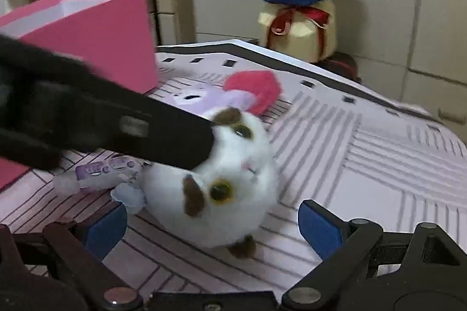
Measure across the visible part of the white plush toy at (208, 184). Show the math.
Physical span ≈ 7.0 cm
Edges: (185, 239), (241, 111)
Span in pixels = √((241 − 185)² + (239 − 111)²) = 140 px
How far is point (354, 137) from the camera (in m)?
0.257
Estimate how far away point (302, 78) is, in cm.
36.7
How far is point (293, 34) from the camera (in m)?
0.661
